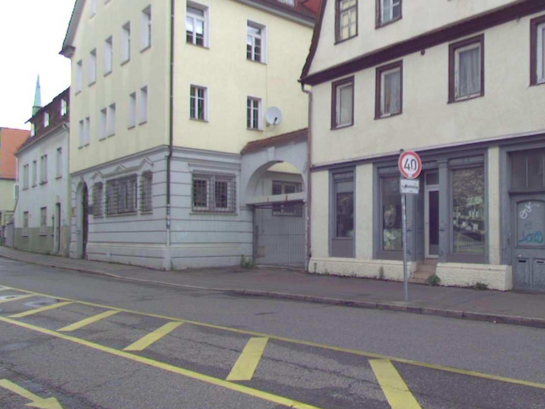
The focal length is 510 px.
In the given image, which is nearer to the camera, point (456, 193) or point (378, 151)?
point (456, 193)

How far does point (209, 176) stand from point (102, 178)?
6.82m

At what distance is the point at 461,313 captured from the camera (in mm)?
9171

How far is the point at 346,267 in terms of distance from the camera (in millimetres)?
15919

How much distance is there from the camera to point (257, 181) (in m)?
21.3

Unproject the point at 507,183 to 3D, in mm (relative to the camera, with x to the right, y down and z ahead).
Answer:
(5699, -493, 11832)

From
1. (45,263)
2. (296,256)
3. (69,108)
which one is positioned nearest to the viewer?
(296,256)

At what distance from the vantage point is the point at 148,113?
2074cm

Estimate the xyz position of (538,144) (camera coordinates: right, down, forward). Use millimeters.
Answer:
(6108, -1349, 11187)

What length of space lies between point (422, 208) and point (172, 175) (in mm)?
9812

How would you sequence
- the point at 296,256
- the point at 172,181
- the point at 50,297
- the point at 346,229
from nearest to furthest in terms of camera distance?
the point at 50,297 → the point at 346,229 → the point at 172,181 → the point at 296,256

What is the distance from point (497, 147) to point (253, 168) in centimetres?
1065

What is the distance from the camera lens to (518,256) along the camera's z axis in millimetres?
11704

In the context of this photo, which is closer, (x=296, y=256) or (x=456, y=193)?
(x=456, y=193)

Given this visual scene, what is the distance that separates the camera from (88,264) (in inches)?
964

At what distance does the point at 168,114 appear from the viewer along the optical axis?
64.7 feet

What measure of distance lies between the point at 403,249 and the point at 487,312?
5646mm

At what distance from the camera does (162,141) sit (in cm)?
1965

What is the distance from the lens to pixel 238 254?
2116cm

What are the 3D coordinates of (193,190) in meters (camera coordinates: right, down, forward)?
(-3.05, -0.53, 20.62)

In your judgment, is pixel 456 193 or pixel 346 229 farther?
pixel 346 229

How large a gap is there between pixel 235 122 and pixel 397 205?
8942 millimetres

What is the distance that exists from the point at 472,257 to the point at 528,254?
1.43m
